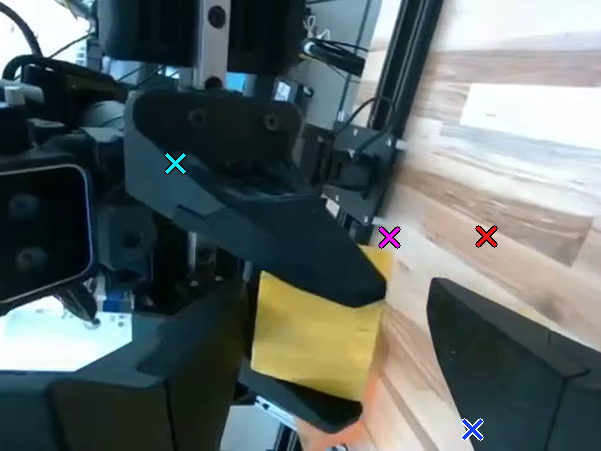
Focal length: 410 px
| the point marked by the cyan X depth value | 10.9 cm. |
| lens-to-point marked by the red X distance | 38.6 cm. |
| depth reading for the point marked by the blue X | 8.3 cm. |
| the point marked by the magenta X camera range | 53.8 cm. |
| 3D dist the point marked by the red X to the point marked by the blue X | 33.6 cm. |
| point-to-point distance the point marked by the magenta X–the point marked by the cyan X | 45.7 cm. |
